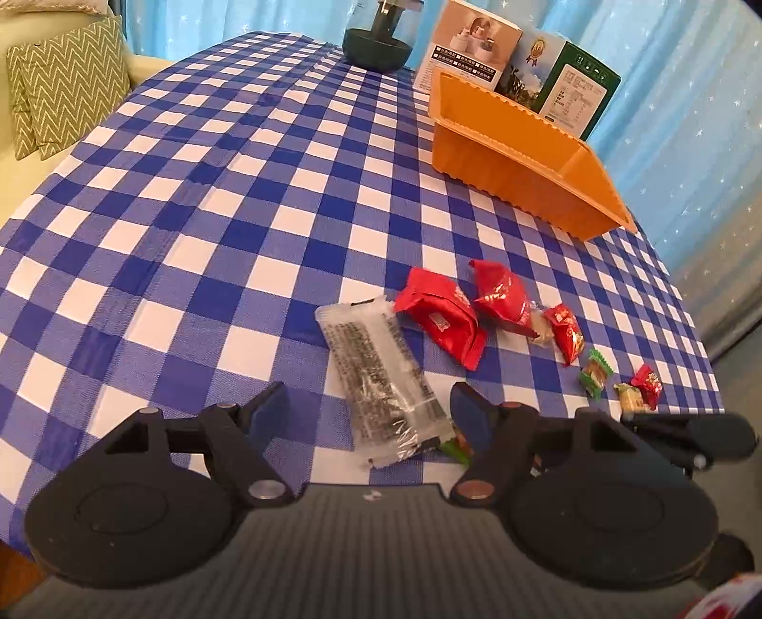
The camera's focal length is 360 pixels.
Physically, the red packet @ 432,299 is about 63 millimetres in length.
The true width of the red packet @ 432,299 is 33 millimetres.
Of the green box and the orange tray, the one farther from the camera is the green box.
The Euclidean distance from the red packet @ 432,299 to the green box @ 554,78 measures 462 millimetres.
